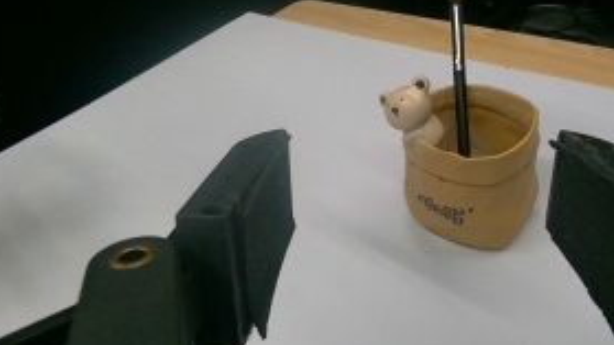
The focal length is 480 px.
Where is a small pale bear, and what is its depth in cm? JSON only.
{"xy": [406, 102], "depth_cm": 25.9}
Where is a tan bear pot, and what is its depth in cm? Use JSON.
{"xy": [469, 194], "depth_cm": 26.4}
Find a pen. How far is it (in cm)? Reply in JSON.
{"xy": [461, 31], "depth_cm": 28.9}
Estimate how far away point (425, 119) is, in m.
0.26
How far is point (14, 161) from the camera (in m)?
0.48
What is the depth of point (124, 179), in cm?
42.3
